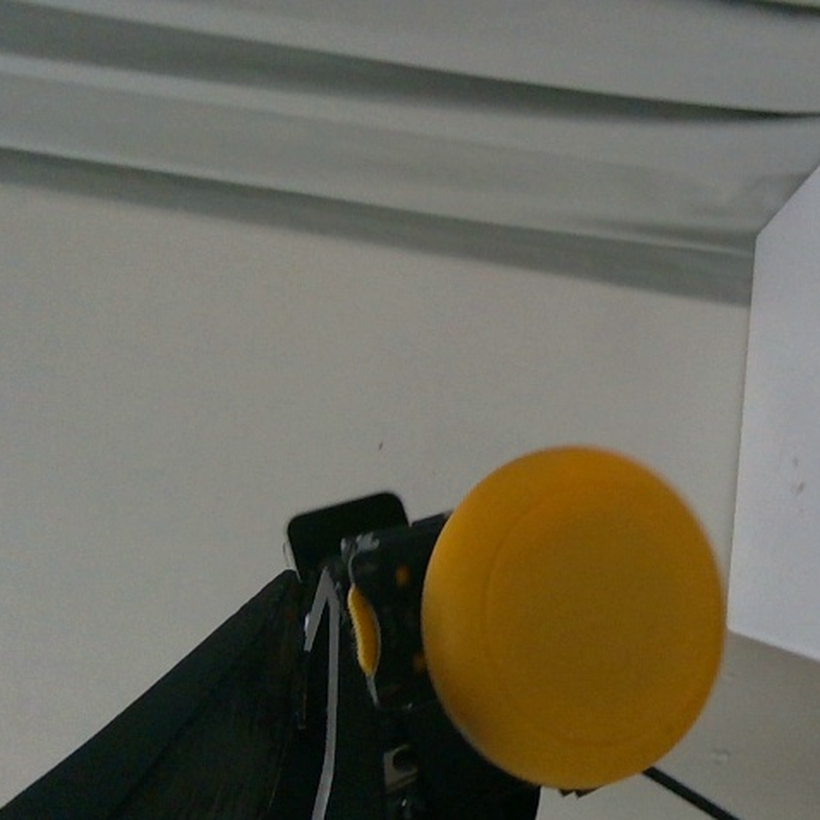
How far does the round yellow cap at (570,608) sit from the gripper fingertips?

2.1 cm

